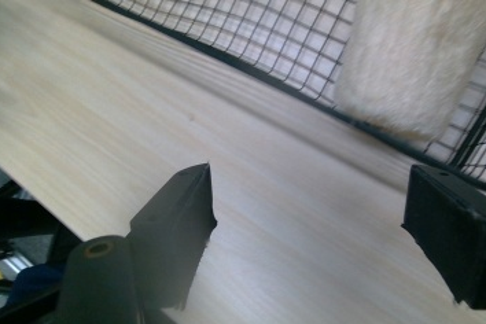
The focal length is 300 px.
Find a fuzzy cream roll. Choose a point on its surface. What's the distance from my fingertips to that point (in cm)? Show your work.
Where the fingertips would meet: at (305, 187), depth ~ 11.2 cm
Fuzzy cream roll: at (416, 41), depth ~ 12.9 cm
Ahead = object depth - fingertip depth = 12.9 - 11.2 = 1.7 cm
Right of the fingertips ~ 5.0 cm
Down from the fingertips ~ -6.2 cm
Total distance = sqrt(ahead**2 + right**2 + down**2) = sqrt(1.7**2 + 5.0**2 + (-6.2)**2) = 8.1 cm
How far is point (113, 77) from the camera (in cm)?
26.2
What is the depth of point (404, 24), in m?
0.13
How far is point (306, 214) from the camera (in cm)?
20.8
